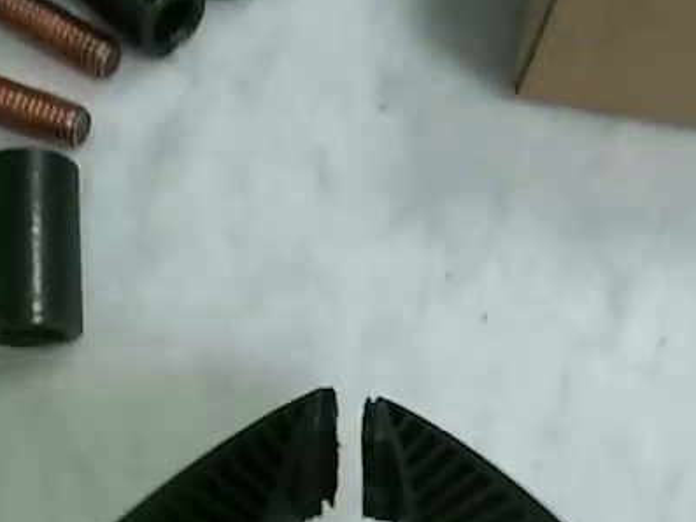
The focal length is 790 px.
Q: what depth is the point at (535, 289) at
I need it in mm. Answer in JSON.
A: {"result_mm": 146}
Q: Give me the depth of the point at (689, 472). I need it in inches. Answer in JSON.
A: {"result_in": 5.3}
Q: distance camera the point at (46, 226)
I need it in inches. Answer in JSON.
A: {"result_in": 5.3}
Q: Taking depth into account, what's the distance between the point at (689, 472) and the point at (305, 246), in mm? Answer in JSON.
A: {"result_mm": 78}
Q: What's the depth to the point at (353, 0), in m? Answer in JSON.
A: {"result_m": 0.163}
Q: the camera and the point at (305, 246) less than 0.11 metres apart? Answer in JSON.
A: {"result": false}
